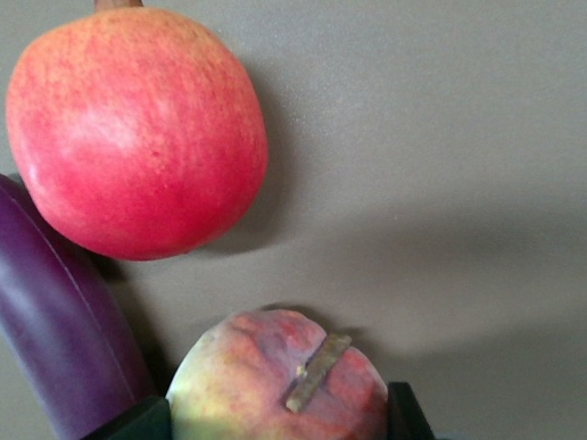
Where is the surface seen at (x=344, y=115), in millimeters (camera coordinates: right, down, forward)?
(20, -41, 175)

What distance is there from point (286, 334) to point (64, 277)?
0.09 meters

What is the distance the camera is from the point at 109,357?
0.17 m

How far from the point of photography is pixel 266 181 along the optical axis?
7.15 inches

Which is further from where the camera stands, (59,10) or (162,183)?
(59,10)

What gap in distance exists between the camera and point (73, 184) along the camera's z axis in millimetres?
123

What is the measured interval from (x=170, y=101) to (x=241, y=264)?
0.09 metres

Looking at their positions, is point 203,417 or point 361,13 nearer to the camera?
point 203,417

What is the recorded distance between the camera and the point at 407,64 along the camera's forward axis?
170 millimetres

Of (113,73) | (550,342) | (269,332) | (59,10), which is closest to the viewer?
(113,73)

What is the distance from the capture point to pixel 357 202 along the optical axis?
177mm

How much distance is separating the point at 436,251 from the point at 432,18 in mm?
89

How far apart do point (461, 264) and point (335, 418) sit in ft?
0.27

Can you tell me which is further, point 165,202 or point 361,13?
point 361,13

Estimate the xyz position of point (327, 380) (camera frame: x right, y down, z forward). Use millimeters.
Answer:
(11, 51, 139)

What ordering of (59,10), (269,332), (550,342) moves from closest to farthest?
(269,332) → (550,342) → (59,10)

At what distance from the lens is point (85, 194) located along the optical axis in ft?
0.41

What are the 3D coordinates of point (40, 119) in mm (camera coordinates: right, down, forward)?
(-66, -26, 118)

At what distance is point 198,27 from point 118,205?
0.06m

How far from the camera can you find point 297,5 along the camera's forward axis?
17.5cm

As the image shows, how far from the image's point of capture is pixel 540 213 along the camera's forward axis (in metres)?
0.17

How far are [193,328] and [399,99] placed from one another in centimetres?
12.9

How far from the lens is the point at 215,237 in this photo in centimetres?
14.9
